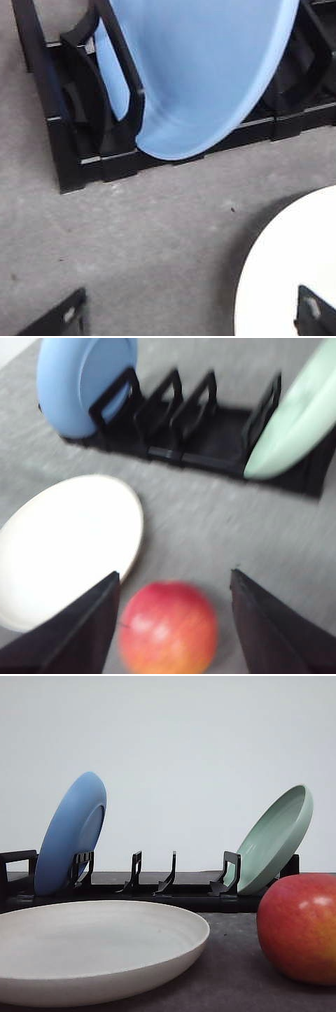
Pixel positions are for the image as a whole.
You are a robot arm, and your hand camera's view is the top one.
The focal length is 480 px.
What depth does the camera see the surface at <334, 298> at, in metres? Just the number.
0.303

What depth does the camera see the surface at <7, 146> at, in metres? Just the number.
0.333

What depth does the camera see the surface at <7, 104> at, in metres? Just the number.
0.350

What depth does the camera see the surface at <126, 6> at, in metres? Just the number.
0.351

What depth does the camera see the surface at <127, 155> at, in metres? Just the number.
0.313

What depth does the camera see the surface at <136, 10> at, in metres? Just the number.
0.346

